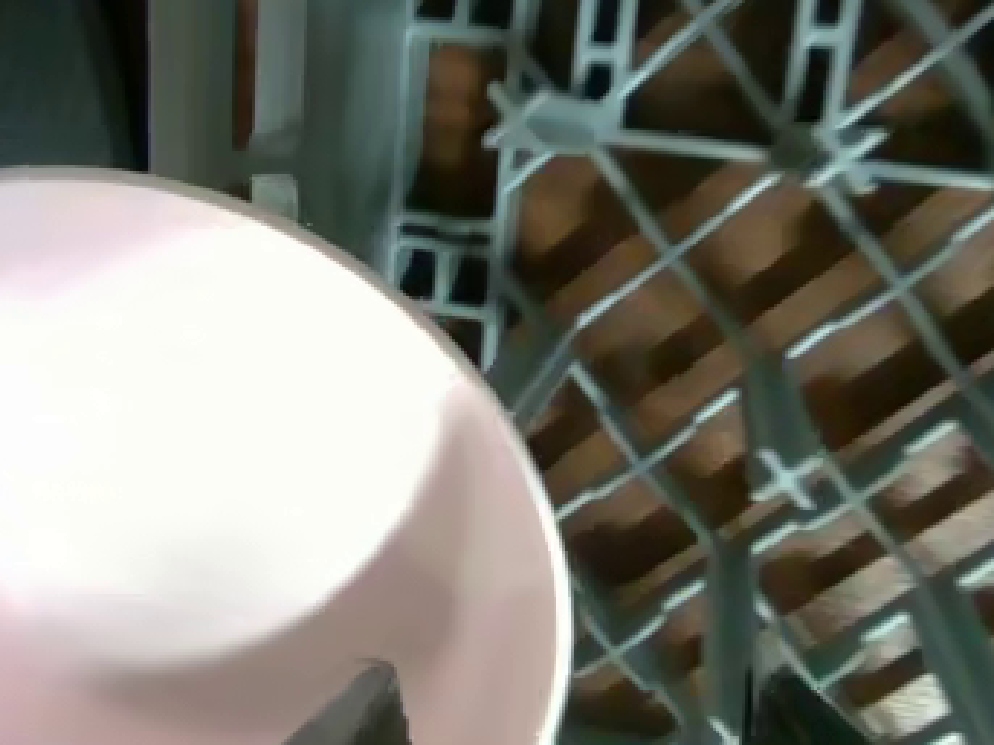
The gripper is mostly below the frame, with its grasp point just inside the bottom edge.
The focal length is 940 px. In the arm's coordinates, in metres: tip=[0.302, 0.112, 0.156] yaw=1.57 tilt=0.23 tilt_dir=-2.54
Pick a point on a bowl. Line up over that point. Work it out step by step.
Bowl: pixel (97, 523)
Going straight down, the gripper lands at: (662, 365)
Error right in the picture ≈ -0.082 m
Error up in the picture ≈ -0.001 m
Picture right, in the arm's axes = (cos(yaw), sin(yaw)) = (cos(1.57), sin(1.57)) = (0.001, 1.000)
Picture up, in the arm's axes = (-sin(yaw), cos(yaw)) = (-1.000, 0.001)
Move = error right * picture right + error up * picture up = -0.082 * (0.001, 1.000) + (-0.001) * (-1.000, 0.001) = (0.001, -0.082) m
Target = tip + move = (0.302, 0.112) + (0.001, -0.082) = (0.303, 0.030) m
Length of the move = sqrt(0.001^2 + (-0.082)^2) = 0.082 m
Lined up to begin with (within 0.02 m)? 0.082 >= 0.02, so no
